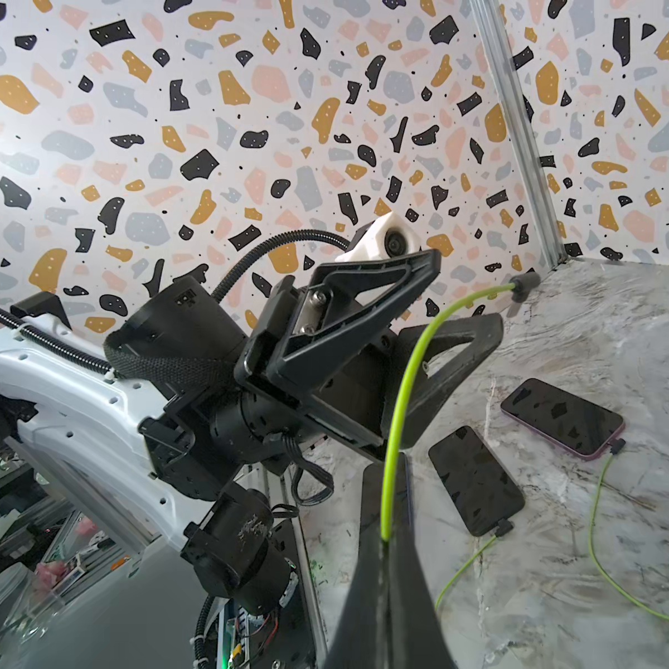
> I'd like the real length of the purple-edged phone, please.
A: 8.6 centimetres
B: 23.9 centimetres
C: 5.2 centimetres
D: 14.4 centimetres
D
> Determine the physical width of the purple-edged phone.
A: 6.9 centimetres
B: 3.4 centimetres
A
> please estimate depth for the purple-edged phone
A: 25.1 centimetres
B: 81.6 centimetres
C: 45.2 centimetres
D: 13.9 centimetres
C
